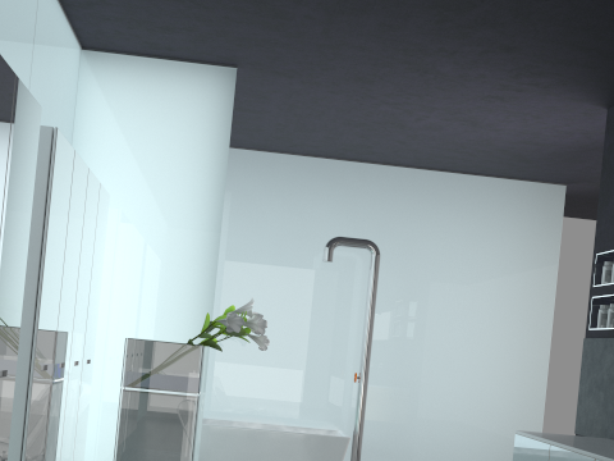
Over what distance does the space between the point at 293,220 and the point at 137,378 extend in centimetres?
513

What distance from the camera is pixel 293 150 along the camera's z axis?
1312 centimetres

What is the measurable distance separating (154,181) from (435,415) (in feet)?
17.6

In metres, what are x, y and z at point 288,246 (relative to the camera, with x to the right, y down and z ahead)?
(-0.21, 0.19, 13.21)

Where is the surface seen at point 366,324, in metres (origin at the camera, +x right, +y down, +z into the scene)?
(0.65, 1.03, 12.43)

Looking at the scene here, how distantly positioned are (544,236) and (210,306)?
5539 mm

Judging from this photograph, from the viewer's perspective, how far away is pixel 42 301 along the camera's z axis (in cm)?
606

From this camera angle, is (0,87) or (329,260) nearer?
(0,87)

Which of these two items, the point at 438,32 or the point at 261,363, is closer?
the point at 438,32

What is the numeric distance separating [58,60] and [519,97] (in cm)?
376

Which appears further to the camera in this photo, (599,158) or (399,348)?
(399,348)

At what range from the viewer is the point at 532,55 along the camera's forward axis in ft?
27.2

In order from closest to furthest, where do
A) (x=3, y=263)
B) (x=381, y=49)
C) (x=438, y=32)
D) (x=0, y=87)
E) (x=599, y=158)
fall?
(x=0, y=87), (x=3, y=263), (x=438, y=32), (x=381, y=49), (x=599, y=158)

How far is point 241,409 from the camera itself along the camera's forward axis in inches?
511

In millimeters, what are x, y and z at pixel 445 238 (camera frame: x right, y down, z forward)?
(1629, 102, 13354)

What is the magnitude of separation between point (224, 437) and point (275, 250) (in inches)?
96.6

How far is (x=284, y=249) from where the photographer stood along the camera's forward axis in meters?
13.2

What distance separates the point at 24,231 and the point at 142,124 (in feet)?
13.4

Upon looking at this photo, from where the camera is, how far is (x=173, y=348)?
8.42 meters

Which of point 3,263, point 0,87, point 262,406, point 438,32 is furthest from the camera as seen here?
point 262,406

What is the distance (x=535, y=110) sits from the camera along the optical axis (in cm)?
996

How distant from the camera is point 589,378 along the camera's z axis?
30.1 ft

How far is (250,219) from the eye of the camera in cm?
1321
